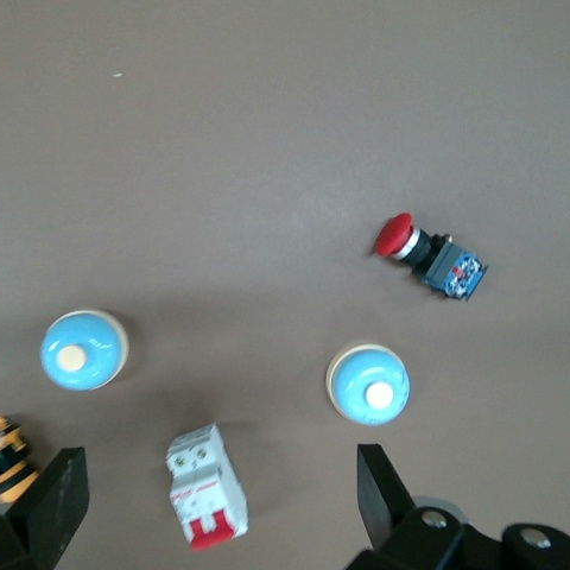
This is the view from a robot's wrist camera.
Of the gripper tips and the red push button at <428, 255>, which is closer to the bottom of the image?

The gripper tips.

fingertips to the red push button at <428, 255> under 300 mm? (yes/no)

Yes.

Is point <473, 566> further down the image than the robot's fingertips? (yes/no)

Yes.

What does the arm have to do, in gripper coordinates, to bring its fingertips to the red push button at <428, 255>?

147 mm to the right, 61 mm up and 192 mm forward.

